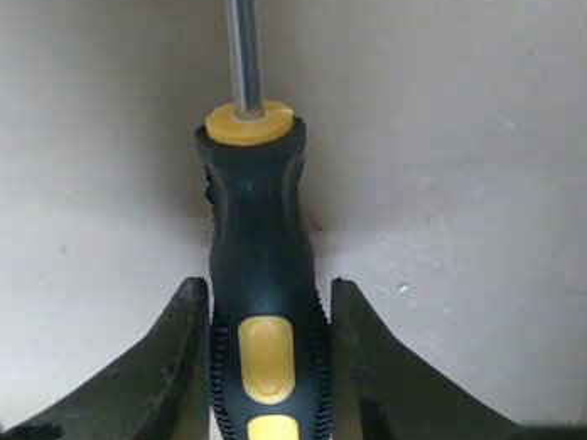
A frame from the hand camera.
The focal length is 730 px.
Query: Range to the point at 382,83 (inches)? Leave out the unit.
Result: 5.5
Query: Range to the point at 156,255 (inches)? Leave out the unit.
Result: 6.4
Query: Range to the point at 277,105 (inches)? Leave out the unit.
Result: 4.9
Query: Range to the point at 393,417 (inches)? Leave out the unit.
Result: 3.1
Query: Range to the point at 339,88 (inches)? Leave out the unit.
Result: 5.6
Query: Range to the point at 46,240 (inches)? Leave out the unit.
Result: 6.4
